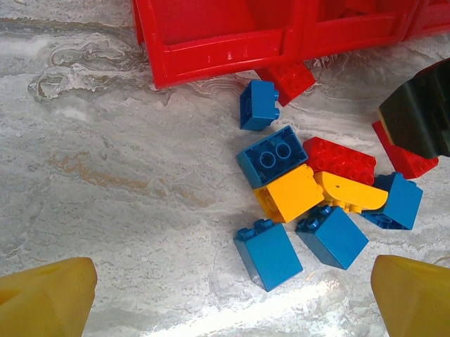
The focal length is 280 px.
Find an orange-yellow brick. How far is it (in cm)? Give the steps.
Pixel: (291, 194)
Opposite edges: (263, 209), (316, 182)
Apparent size = √((316 − 263)² + (209 − 182)²) = 59 px
Real size ≈ 4.7 cm
Distance = focal length × real size / apparent size = 280 × 4.7 / 59 = 22.3 cm
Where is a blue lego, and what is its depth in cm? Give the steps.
Pixel: (264, 247)
Opposite edges: (253, 224), (281, 283)
Apparent size = √((281 − 253)² + (283 − 224)²) = 65 px
Real size ≈ 4.8 cm
Distance = focal length × real size / apparent size = 280 × 4.8 / 65 = 20.7 cm
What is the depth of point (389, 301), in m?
0.08
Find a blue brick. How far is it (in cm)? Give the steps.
Pixel: (328, 232)
Opposite edges: (313, 252), (351, 220)
Apparent size = √((351 − 313)² + (252 − 220)²) = 50 px
Real size ≈ 4.0 cm
Distance = focal length × real size / apparent size = 280 × 4.0 / 50 = 22.4 cm
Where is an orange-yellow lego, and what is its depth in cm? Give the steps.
Pixel: (354, 196)
Opposite edges: (343, 208), (352, 180)
Apparent size = √((352 − 343)² + (208 − 180)²) = 29 px
Real size ≈ 2.4 cm
Distance = focal length × real size / apparent size = 280 × 2.4 / 29 = 23.2 cm
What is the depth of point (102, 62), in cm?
22.0
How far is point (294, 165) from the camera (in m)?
0.22
